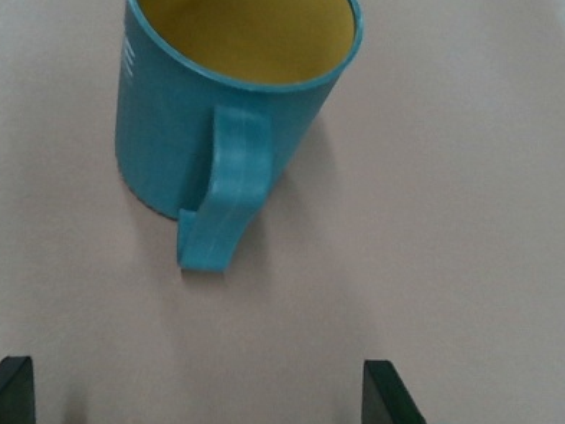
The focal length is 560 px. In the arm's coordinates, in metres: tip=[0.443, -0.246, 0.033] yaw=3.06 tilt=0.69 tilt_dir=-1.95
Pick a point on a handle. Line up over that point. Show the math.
Handle: at (210, 230)
Spot straight below the gripper: (181, 393)
Error right in the picture ≈ 0.002 m
Error up in the picture ≈ 0.042 m
Picture right, in the arm's axes = (cos(yaw), sin(yaw)) = (cos(3.06), sin(3.06)) = (-0.997, 0.082)
Picture up, in the arm's axes = (-sin(yaw), cos(yaw)) = (-0.082, -0.997)
Move = error right × picture right + error up × picture up = 0.002 × (-0.997, 0.082) + 0.042 × (-0.082, -0.997) = (-0.005, -0.042) m
Goal = tip + move = (0.443, -0.246) + (-0.005, -0.042) = (0.438, -0.288) m
Length of the move = √((-0.005)² + (-0.042)²) = 0.042 m
Already lined up (within 0.02 m)? 0.042 ≥ 0.02, so no
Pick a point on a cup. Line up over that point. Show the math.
Cup: at (246, 23)
Spot straight below the gripper: (181, 393)
Error right in the picture ≈ 0.016 m
Error up in the picture ≈ 0.139 m
Picture right, in the arm's axes = (cos(yaw), sin(yaw)) = (cos(3.06), sin(3.06)) = (-0.997, 0.082)
Picture up, in the arm's axes = (-sin(yaw), cos(yaw)) = (-0.082, -0.997)
Move = error right × picture right + error up × picture up = 0.016 × (-0.997, 0.082) + 0.139 × (-0.082, -0.997) = (-0.027, -0.137) m
Goal = tip + move = (0.443, -0.246) + (-0.027, -0.137) = (0.416, -0.383) m
Length of the move = √((-0.027)² + (-0.137)²) = 0.140 m
Already lined up (within 0.02 m)? 0.140 ≥ 0.02, so no
